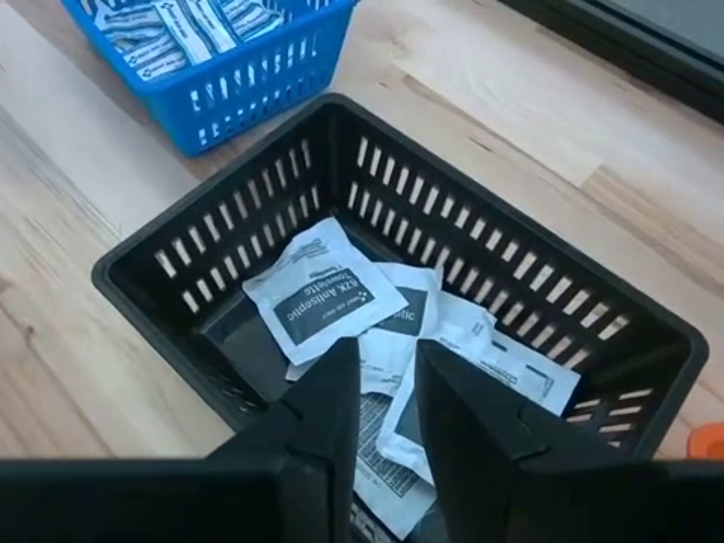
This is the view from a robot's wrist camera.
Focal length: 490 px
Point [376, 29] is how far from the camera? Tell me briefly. Approximately 294 millimetres.
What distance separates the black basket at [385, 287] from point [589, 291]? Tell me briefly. Roughly 73 millimetres.
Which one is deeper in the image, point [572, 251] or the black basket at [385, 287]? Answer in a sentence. The black basket at [385, 287] is the farther one.
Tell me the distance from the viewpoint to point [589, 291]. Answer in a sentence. That's 162 millimetres.
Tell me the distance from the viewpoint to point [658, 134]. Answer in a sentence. It's 262 millimetres away.
